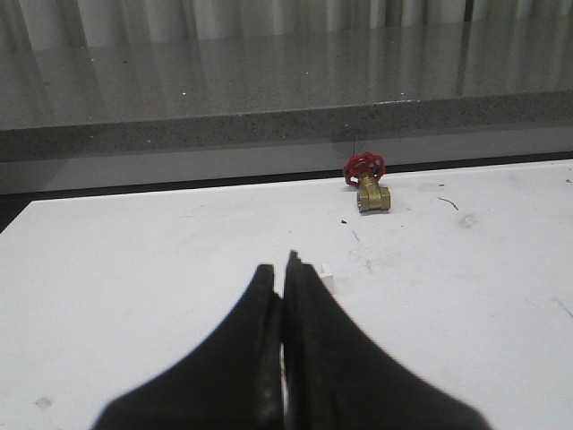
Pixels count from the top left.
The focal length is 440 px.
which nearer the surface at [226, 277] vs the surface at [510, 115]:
the surface at [226, 277]
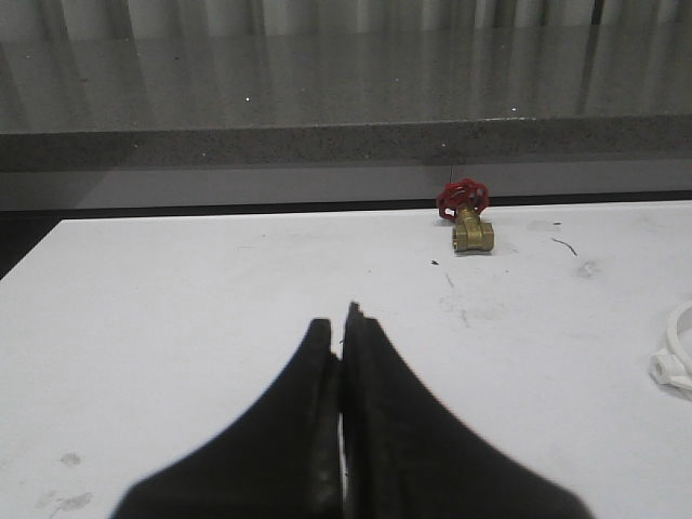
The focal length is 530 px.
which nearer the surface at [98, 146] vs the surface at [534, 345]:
the surface at [534, 345]
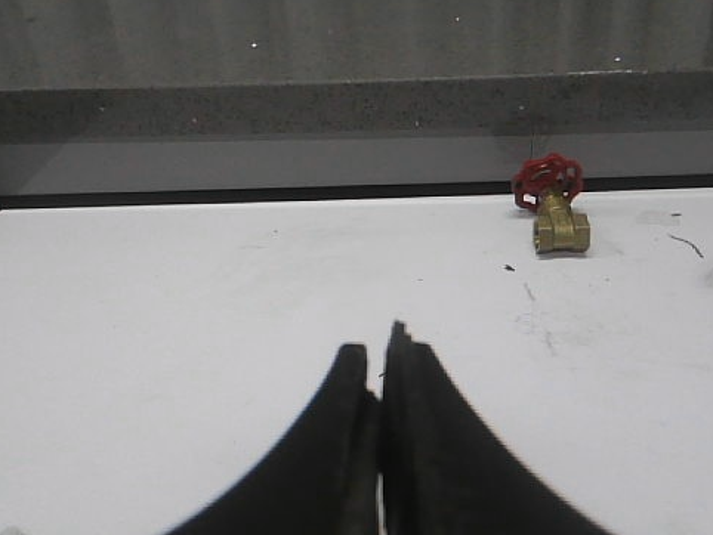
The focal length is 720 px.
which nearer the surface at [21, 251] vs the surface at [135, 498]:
the surface at [135, 498]
